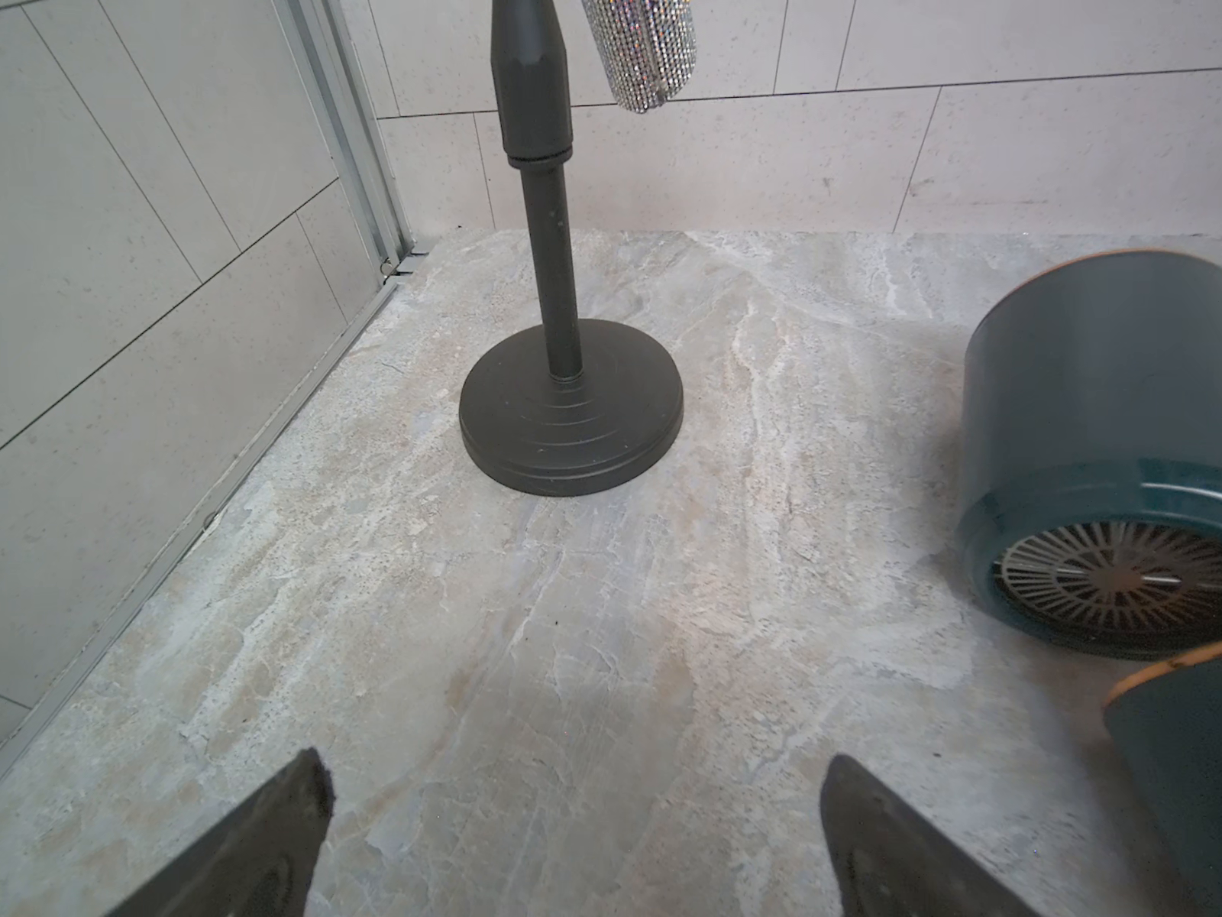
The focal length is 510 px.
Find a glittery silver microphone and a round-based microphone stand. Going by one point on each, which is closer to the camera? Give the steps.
Glittery silver microphone: at (643, 30), depth ≈ 18.7 cm
Round-based microphone stand: at (572, 393), depth ≈ 24.3 cm
Comparison: 18.7 < 24.3
Closer to the camera: glittery silver microphone
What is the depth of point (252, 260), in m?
0.314
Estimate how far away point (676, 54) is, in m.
0.198
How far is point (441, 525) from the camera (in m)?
0.217
